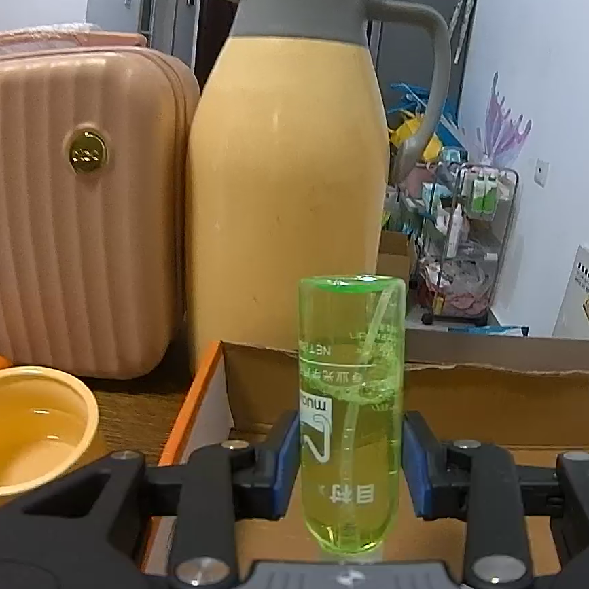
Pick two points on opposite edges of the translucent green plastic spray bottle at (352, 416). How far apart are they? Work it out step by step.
True size ≈ 2.9 cm
Endpoints: (299, 416), (402, 416)
Apparent size = 402 - 299 = 103 px
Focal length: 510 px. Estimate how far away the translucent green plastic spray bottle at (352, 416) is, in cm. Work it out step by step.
Distance from the camera = focal length · true size / apparent size = 510 · 2.9 / 103 = 14.4 cm
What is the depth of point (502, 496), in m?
0.083
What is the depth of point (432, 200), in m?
2.196
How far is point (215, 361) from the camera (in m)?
0.281
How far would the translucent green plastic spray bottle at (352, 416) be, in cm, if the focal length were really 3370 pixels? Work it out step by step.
Distance from the camera = focal length · true size / apparent size = 3370 · 2.9 / 103 = 94.9 cm
